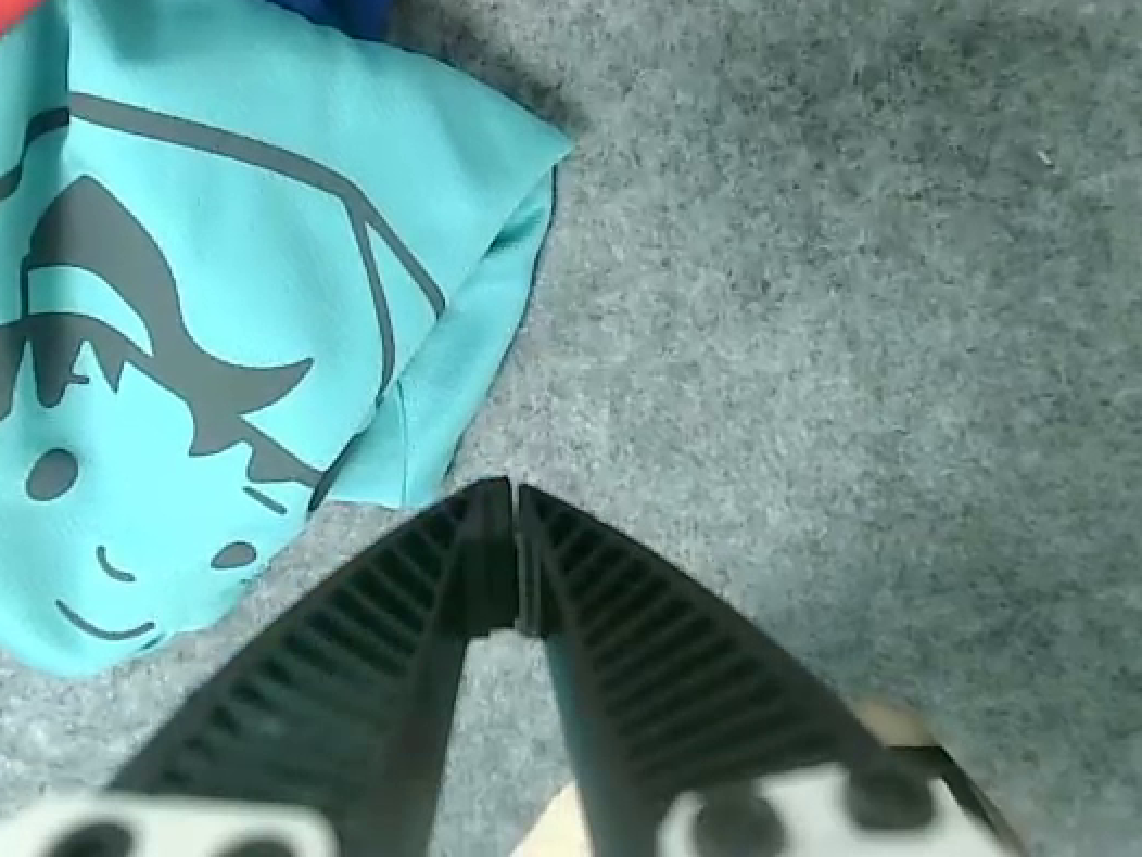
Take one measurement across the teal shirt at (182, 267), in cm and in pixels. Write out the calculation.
True span ≈ 14.2 cm
Endpoints: (26, 659), (285, 10)
Apparent span = √((285 - 26)² + (659 - 10)²) = 699 px
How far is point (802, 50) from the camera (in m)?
0.215
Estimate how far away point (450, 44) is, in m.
0.219
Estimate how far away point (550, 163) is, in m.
0.205
